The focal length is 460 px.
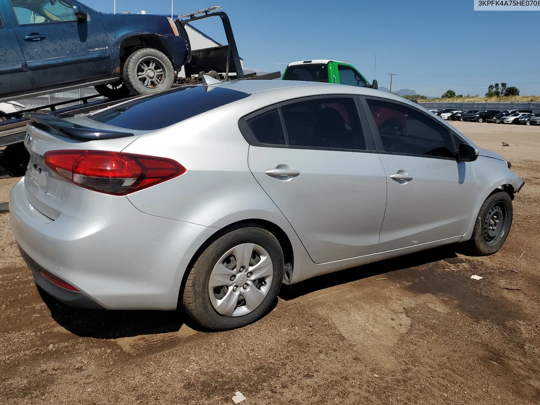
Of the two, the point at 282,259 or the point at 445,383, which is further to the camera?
the point at 282,259

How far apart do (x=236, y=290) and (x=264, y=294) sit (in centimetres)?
22

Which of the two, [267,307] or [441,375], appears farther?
[267,307]

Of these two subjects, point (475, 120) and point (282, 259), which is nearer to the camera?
point (282, 259)

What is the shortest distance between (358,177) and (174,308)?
5.14 feet

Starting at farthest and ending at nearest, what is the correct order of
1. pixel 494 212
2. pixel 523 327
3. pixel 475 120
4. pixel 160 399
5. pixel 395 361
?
pixel 475 120, pixel 494 212, pixel 523 327, pixel 395 361, pixel 160 399

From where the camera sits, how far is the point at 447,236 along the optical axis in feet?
13.7

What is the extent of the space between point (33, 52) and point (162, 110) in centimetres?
449

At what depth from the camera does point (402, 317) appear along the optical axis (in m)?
3.36

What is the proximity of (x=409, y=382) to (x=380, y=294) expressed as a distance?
1.20 metres

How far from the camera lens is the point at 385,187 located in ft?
11.5

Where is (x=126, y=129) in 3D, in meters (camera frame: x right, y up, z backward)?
(-0.86, 0.44, -2.78)

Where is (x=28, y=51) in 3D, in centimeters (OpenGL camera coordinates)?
(-332, 209, -642)

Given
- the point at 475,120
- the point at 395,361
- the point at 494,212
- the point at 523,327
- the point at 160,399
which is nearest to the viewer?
the point at 160,399

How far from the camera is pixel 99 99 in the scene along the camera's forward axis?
9.01 m

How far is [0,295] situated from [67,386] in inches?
55.8

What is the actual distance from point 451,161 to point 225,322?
2430mm

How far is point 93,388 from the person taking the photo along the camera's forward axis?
2.40 m

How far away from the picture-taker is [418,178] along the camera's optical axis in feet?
12.2

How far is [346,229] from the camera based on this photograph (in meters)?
3.37

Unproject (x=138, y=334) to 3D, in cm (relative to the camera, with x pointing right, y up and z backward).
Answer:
(-84, -84, -295)

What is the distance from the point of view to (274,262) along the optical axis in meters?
3.03

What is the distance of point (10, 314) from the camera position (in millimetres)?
3176
